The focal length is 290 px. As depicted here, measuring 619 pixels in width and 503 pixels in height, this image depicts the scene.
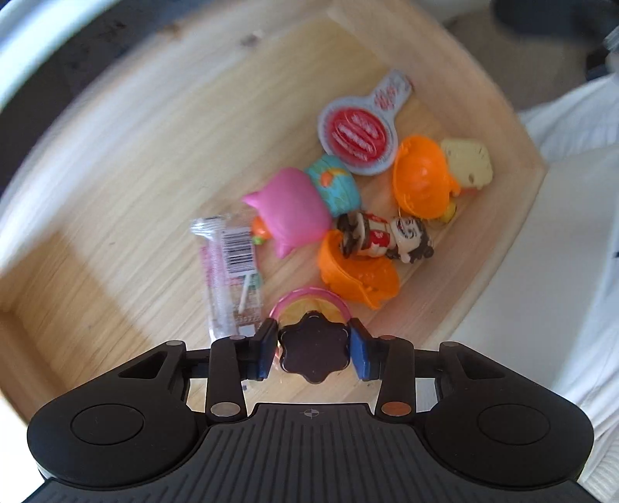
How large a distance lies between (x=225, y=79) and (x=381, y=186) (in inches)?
5.17

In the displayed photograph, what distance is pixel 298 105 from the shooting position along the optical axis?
177mm

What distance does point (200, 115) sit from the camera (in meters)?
0.17

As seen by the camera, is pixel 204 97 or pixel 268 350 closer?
pixel 268 350

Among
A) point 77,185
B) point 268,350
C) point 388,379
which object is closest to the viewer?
point 388,379

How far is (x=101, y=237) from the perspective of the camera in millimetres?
156

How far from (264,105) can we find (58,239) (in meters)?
0.17

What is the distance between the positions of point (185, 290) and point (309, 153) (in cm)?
11.8

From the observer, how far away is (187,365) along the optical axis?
0.282 ft

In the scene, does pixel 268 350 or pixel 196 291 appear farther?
pixel 196 291

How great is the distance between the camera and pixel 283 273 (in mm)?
181

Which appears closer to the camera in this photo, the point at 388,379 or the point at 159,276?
the point at 388,379

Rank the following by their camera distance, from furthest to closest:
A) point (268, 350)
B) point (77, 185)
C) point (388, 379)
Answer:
point (77, 185), point (268, 350), point (388, 379)

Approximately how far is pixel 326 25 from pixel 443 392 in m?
0.25

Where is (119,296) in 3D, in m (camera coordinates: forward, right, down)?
(0.161, -0.125, 0.027)

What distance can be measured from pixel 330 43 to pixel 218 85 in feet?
0.31

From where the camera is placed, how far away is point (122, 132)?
0.14 m

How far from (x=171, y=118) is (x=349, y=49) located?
143 millimetres

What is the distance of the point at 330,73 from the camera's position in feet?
0.59

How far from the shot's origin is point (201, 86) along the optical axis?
0.16 meters

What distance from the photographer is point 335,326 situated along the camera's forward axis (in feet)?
0.41

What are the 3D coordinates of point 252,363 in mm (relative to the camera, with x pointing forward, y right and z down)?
(96, -20, 38)

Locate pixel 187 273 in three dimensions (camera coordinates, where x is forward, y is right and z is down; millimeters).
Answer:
(171, -76, 11)
